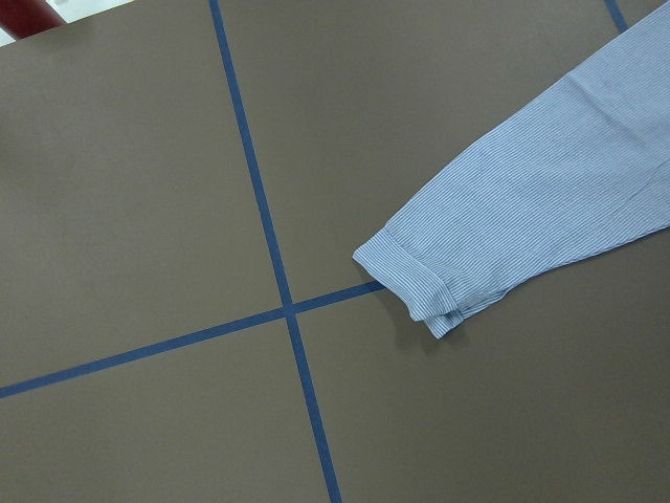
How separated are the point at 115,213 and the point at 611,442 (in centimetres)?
51.9

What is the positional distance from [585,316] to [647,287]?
0.06 meters

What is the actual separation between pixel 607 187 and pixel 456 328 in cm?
19.6

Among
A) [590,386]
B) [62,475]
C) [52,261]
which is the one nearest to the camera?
[590,386]

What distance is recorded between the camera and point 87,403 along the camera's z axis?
18.62 inches

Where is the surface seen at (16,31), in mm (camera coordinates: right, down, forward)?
(-390, -271, 590)

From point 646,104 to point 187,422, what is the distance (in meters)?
0.54

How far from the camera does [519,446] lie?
16.67 inches

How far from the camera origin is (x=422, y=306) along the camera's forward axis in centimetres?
42.7

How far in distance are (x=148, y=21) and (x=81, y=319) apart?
1.116ft

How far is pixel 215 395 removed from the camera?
461 millimetres

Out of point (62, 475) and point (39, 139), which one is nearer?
point (62, 475)

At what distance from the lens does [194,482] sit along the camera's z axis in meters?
0.45

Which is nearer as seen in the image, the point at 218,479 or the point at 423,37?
the point at 218,479

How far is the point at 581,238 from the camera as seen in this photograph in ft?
1.49

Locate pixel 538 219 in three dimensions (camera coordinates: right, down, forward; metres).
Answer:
(0.192, -0.033, 0.461)

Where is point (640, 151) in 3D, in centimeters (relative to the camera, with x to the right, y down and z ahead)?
(29.1, -9.8, 46.3)

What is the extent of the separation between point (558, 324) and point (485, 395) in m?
0.09

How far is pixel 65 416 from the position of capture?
0.47 m

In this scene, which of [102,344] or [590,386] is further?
[102,344]

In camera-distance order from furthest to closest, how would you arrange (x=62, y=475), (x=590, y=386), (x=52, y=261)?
(x=52, y=261) → (x=62, y=475) → (x=590, y=386)

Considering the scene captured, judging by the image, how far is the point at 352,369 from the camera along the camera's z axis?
0.45 metres

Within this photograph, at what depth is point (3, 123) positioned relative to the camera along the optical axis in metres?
0.55
